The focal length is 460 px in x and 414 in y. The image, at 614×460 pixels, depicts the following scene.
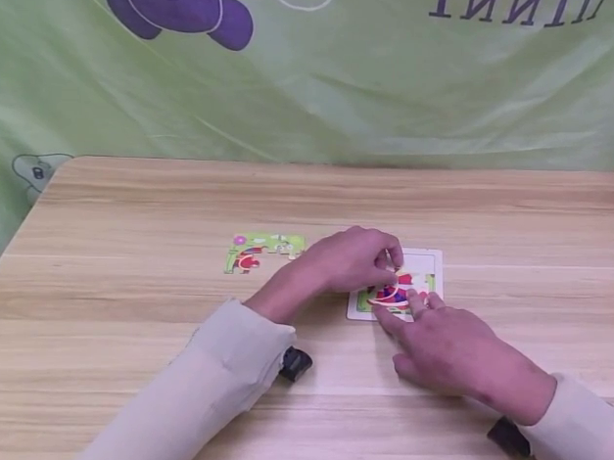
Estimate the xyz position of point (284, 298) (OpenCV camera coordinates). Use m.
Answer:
(-0.019, 0.069, 0.425)

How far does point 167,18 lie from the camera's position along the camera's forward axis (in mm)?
486

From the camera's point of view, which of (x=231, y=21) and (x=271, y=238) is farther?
(x=271, y=238)

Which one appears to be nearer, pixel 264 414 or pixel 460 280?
pixel 264 414

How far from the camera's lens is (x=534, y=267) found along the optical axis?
53.2 centimetres

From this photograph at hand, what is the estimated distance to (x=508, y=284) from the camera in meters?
0.519

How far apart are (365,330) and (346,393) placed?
0.249 ft

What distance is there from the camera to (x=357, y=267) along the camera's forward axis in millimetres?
455

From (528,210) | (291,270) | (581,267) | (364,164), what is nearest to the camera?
(291,270)

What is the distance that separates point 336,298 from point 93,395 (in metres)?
0.260

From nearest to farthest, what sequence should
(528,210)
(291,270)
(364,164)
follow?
1. (291,270)
2. (528,210)
3. (364,164)

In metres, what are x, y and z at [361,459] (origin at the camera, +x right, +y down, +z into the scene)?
(0.051, 0.236, 0.425)

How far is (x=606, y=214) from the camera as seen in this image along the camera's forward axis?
0.565 meters

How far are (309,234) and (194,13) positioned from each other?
0.294 m

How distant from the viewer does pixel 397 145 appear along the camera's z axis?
2.027 ft

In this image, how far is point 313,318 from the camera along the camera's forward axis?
53.1 centimetres

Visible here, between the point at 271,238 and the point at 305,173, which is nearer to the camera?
the point at 271,238

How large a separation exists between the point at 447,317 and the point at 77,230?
0.485 metres

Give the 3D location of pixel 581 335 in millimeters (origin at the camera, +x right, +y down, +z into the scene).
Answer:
(306, 132, 467)

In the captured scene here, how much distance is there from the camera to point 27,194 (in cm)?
74.7

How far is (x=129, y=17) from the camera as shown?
50.0cm

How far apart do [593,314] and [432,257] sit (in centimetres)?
20.2

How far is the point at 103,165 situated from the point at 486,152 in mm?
541
